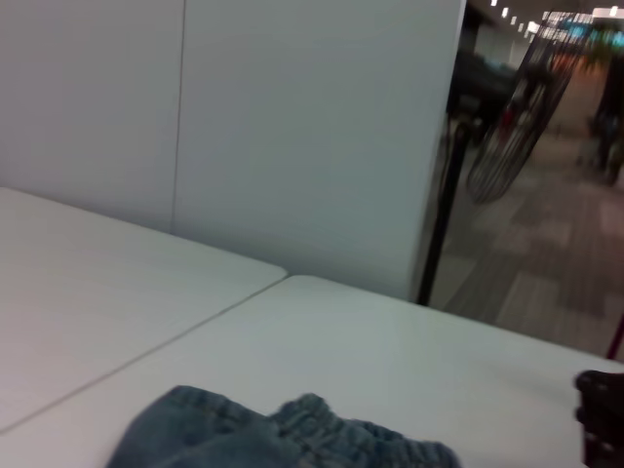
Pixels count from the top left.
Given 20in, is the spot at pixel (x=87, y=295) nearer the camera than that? No.
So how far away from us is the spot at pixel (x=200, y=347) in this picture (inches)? 23.5in.
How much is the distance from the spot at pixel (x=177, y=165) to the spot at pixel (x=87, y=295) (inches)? 12.0in.
